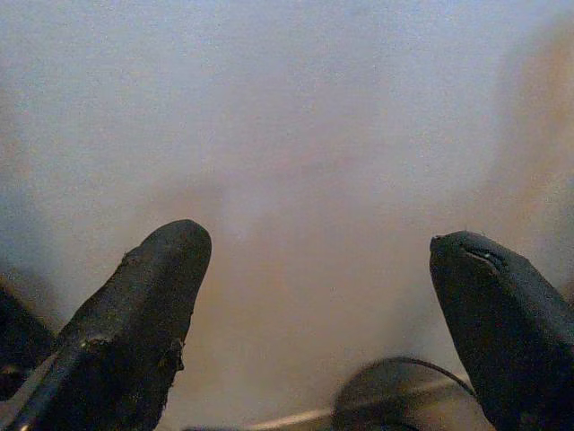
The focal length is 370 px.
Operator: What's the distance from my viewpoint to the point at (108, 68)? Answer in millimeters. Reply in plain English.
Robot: The distance from the camera to the point at (108, 68) is 244mm.
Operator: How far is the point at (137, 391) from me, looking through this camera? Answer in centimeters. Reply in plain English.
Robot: The camera sees the point at (137, 391) at a depth of 6.5cm.
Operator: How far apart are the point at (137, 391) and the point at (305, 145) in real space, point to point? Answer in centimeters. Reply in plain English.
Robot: distance from the point at (137, 391) to the point at (305, 145) is roughly 26.8cm
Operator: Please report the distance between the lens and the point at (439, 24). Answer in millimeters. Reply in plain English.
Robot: Seen from the camera, the point at (439, 24) lies at a depth of 272mm.
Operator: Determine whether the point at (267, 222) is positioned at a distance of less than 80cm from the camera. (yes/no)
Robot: Yes.
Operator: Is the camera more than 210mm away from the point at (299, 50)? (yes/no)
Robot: Yes.
